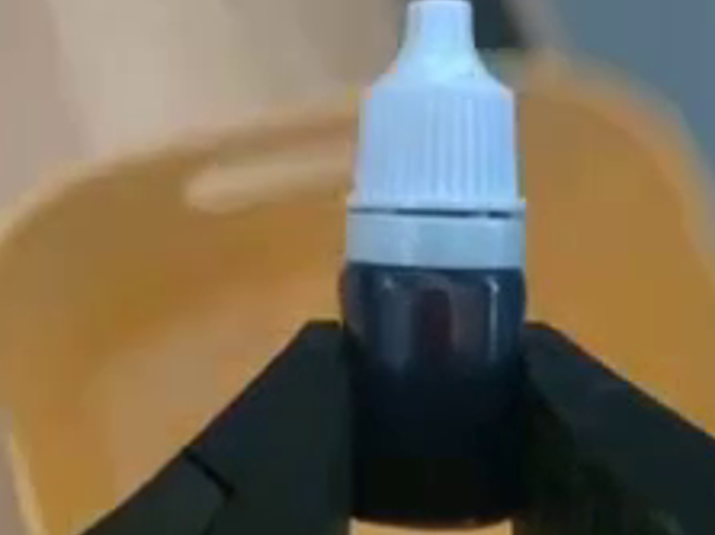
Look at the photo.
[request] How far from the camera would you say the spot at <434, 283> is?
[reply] approx. 9.6 cm
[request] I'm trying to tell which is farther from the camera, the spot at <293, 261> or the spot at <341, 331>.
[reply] the spot at <293, 261>
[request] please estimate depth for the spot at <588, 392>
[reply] approx. 8.9 cm
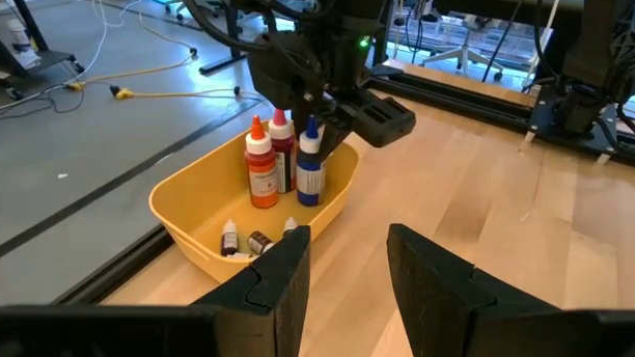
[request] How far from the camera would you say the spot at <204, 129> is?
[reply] approx. 216.6 cm
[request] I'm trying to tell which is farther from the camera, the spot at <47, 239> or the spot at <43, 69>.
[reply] the spot at <43, 69>
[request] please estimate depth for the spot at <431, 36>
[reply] approx. 309.6 cm
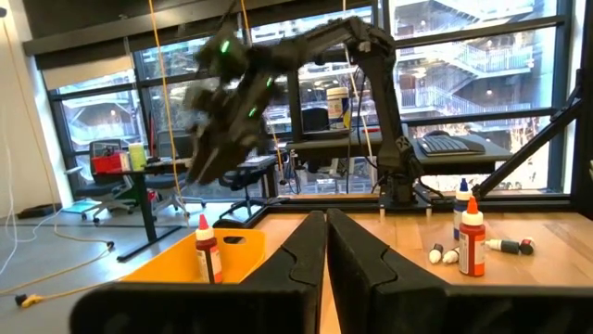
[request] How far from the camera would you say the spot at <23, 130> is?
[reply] approx. 393.4 cm
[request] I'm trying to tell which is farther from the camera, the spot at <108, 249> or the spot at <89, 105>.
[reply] the spot at <89, 105>
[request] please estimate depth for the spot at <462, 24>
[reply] approx. 285.2 cm
